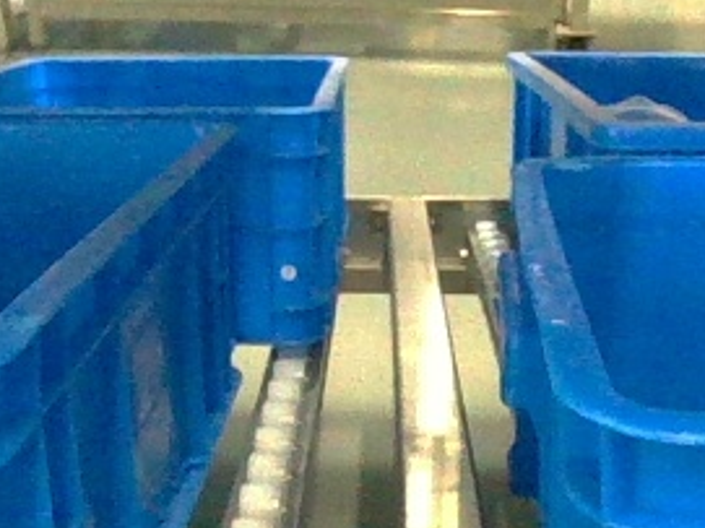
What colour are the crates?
The crates are blue.
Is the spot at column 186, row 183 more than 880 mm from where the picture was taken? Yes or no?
no
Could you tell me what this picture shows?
Several plastic crates sit on either side of a metal frame fitted with rails and small white rollers.
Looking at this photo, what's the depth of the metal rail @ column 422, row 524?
approx. 475 mm
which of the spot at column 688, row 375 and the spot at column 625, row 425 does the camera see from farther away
the spot at column 688, row 375
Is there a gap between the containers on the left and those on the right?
Yes, there is a gap between them.
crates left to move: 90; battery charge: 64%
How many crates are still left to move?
90 crates
